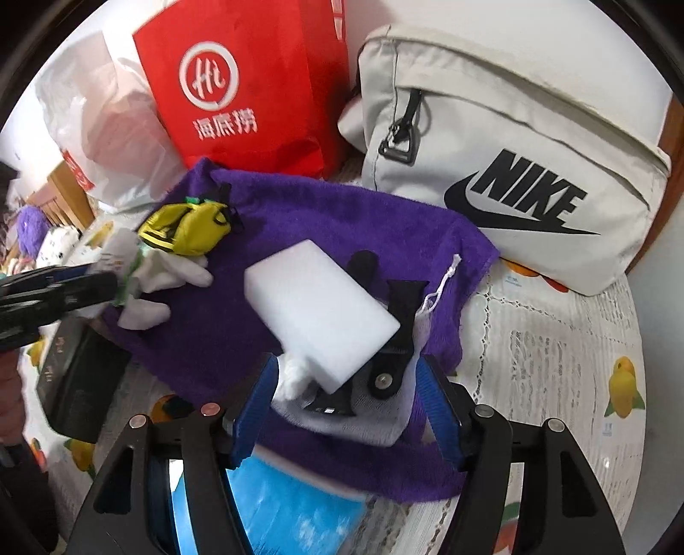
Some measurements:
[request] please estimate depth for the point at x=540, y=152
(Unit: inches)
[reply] 5.3 inches.
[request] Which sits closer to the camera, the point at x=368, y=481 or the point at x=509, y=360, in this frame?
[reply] The point at x=368, y=481.
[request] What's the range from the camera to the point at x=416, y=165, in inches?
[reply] 7.4 inches.
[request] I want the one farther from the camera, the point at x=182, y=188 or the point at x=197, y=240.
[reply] The point at x=182, y=188.
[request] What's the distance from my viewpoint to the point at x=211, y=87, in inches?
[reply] 7.4 inches.
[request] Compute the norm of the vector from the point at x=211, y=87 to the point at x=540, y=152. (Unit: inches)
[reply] 12.3 inches.
